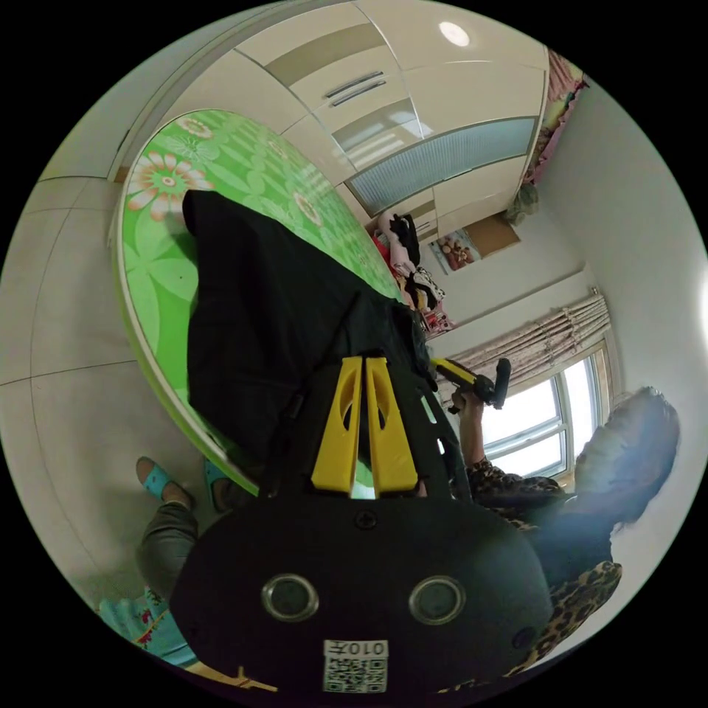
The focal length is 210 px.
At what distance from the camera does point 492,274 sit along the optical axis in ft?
7.524

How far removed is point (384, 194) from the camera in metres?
1.261

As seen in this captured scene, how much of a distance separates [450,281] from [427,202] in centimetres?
128.8

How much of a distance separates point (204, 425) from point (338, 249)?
0.429 meters

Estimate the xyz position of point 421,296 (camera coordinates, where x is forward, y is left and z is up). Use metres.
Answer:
(2.213, -0.741, 0.729)

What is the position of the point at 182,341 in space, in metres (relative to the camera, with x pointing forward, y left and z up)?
(0.100, 0.107, 0.012)

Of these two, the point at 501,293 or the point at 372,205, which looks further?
the point at 501,293

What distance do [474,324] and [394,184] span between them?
6.384 ft

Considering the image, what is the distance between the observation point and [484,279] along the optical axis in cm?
235.0

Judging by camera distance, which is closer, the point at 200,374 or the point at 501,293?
the point at 200,374

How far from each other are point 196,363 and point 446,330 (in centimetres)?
281.8

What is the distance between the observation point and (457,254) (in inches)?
95.75

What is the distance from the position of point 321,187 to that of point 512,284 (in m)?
2.792

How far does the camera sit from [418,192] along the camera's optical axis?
52.41 inches

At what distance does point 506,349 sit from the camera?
6.845 feet

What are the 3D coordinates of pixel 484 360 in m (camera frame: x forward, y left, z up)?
(2.203, -1.531, 0.013)

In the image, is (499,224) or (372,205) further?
(499,224)

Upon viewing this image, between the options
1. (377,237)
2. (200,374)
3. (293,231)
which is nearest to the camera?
(200,374)

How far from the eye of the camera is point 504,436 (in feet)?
9.093

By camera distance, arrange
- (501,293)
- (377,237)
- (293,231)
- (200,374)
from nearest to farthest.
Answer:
1. (200,374)
2. (293,231)
3. (377,237)
4. (501,293)

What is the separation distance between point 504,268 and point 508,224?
678mm

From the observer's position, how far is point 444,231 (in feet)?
6.954

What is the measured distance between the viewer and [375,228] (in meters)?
1.625
